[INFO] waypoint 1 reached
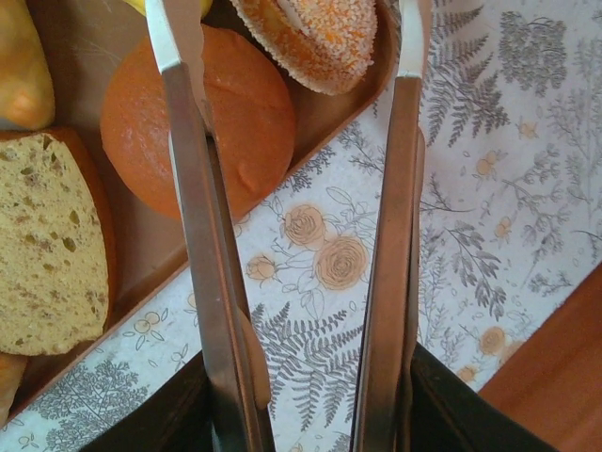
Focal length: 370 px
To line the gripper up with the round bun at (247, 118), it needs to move 3 cm to the left.
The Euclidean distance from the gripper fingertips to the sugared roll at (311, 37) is 14 cm.
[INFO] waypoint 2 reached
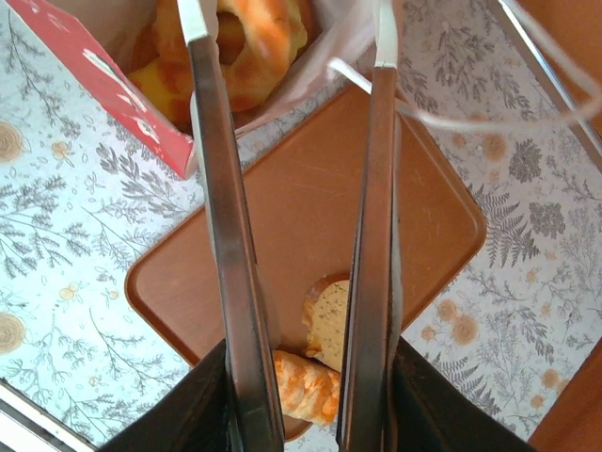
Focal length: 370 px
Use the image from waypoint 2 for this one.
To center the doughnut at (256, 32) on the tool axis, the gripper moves 3 cm to the left and 8 cm up.
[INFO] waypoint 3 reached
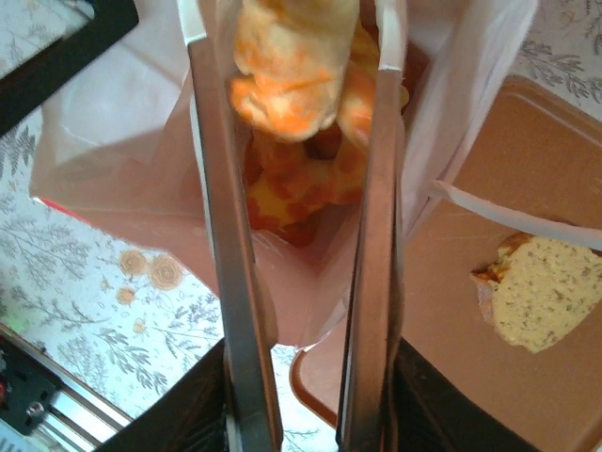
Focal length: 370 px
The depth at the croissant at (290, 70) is 19 cm.
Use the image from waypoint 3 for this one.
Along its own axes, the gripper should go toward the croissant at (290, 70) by 1 cm to the left and 6 cm up.
